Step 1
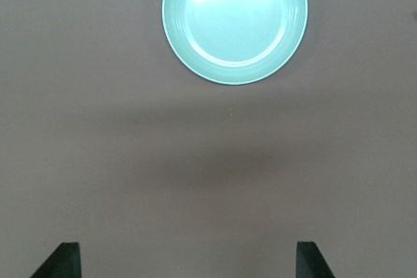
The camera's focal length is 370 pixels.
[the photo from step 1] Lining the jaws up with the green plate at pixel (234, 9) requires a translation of 4.1 centimetres to the right and 17.4 centimetres up.
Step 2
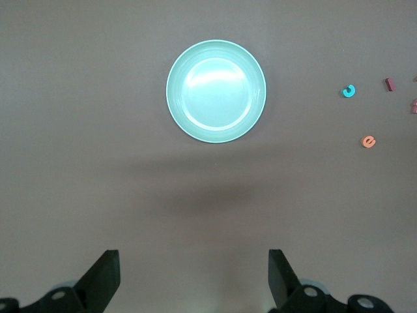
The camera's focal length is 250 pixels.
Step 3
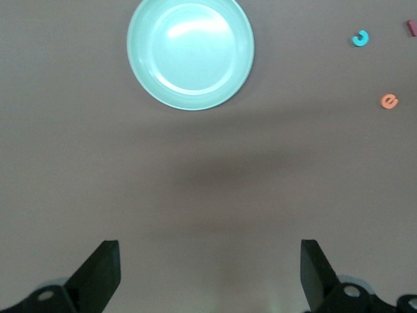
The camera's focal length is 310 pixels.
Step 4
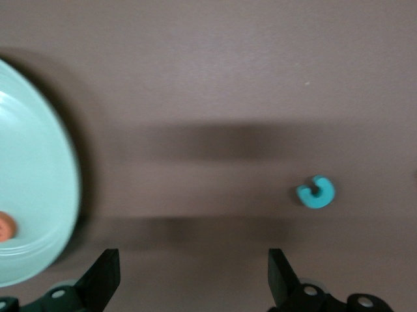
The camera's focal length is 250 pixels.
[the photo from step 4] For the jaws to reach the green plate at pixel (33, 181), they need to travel 13.8 centimetres to the left, 3.9 centimetres up and 4.8 centimetres forward.
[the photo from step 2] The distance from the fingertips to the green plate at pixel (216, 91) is 40.5 centimetres.
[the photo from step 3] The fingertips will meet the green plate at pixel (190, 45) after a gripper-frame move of 5.6 centimetres to the left, 17.0 centimetres up and 35.0 centimetres forward.
